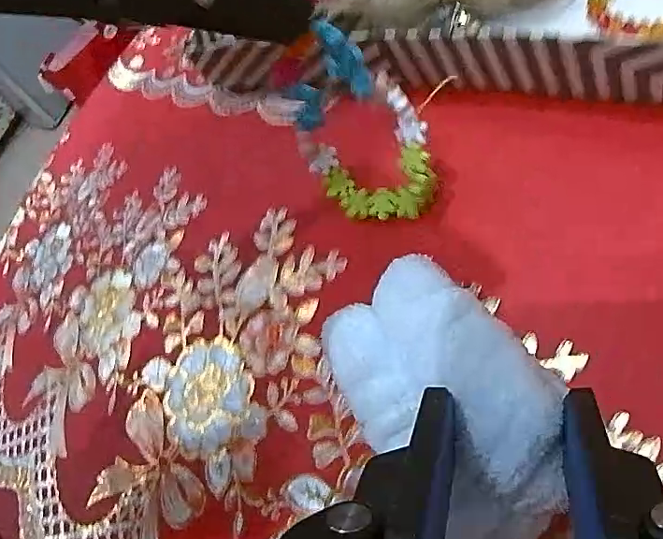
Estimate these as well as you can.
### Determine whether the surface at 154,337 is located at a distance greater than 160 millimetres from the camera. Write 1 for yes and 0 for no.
1

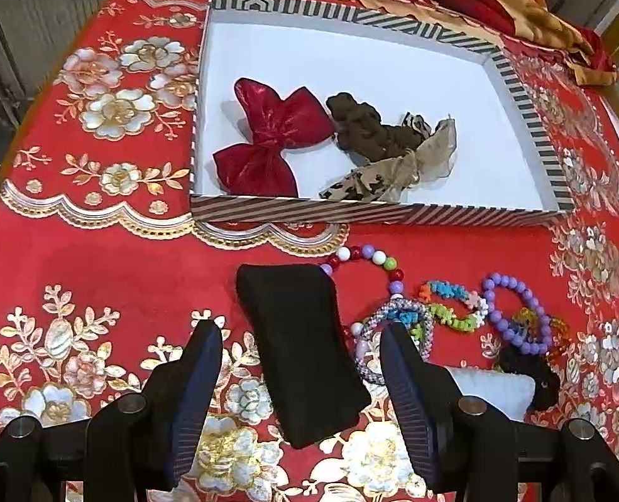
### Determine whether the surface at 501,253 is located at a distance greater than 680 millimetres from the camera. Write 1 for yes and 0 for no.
0

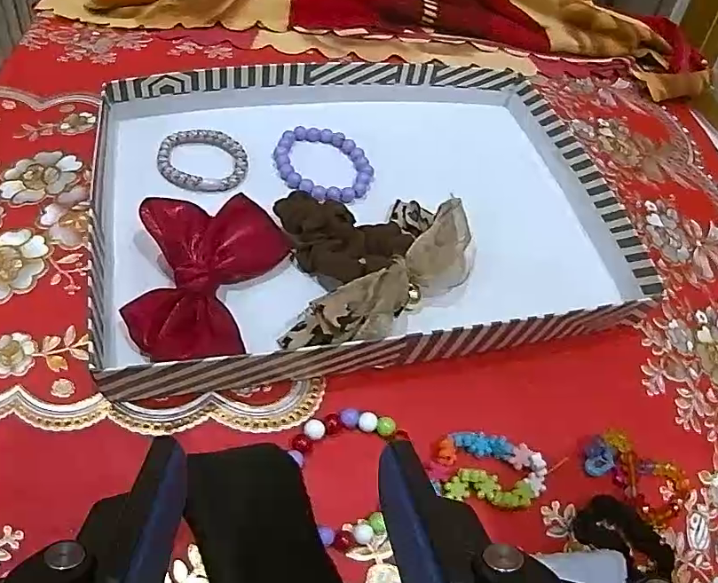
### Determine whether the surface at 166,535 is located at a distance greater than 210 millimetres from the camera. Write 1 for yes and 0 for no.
0

